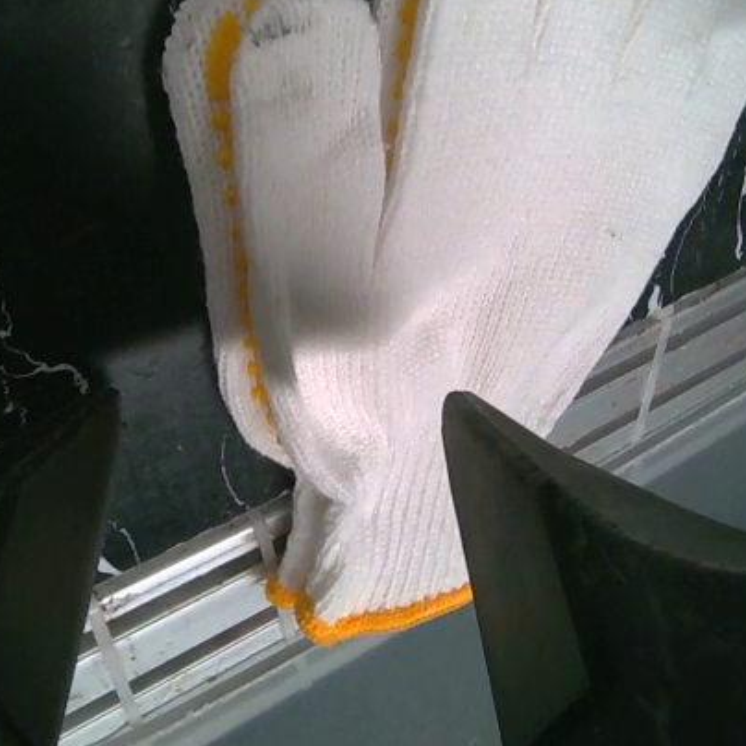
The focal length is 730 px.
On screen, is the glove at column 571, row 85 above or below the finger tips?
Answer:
The glove at column 571, row 85 appears above the finger tips in the shot.
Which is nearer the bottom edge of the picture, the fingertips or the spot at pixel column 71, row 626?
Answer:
The spot at pixel column 71, row 626 is closer to the bottom edge than the fingertips.
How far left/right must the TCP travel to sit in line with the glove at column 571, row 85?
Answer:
6.1cm right, approximately.
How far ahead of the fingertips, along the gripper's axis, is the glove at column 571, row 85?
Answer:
5.4cm or so.
